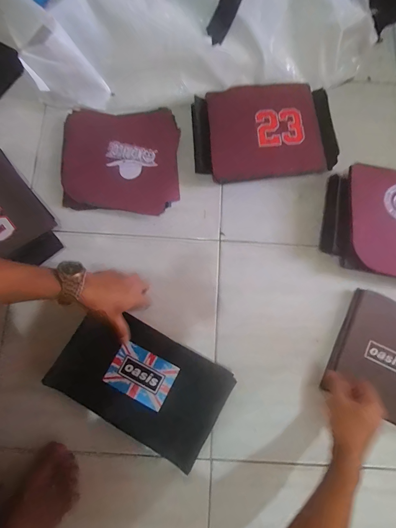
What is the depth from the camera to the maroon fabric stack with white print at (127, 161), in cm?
64.5
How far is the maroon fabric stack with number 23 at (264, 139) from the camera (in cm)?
64.8
